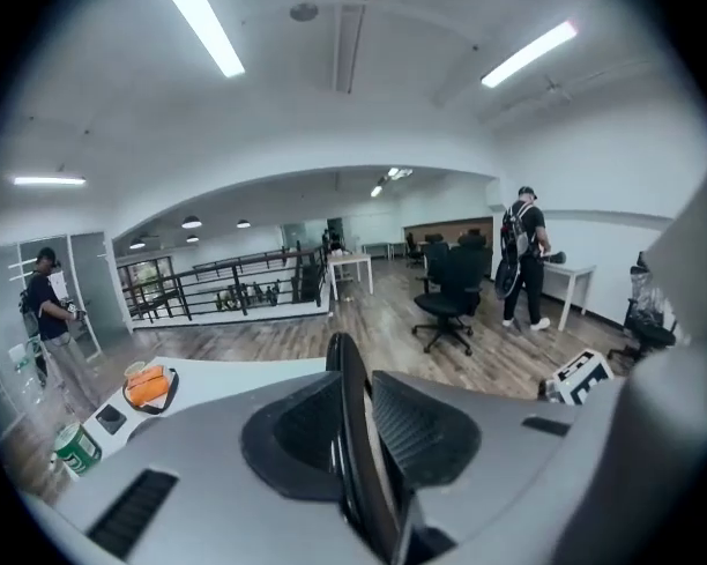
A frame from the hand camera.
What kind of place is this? An open office space
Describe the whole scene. A fisheye view shows a bright, sparsely furnished room with a wood-look floor, white walls and long ceiling lights. Two people in dark caps and backpacks stand on either side, with black office chairs, white tables and a dark railing around an opening in the floor. Grey and black gripper parts fill the foreground, beside a white tabletop holding an orange item.
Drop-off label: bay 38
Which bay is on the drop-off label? The label says bay 38.
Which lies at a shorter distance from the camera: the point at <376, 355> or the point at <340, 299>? the point at <376, 355>
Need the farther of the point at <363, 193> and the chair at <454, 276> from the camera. the point at <363, 193>
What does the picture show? It shows a wide view over a gripper into an office with two people standing, black chairs, white tables and a railing.
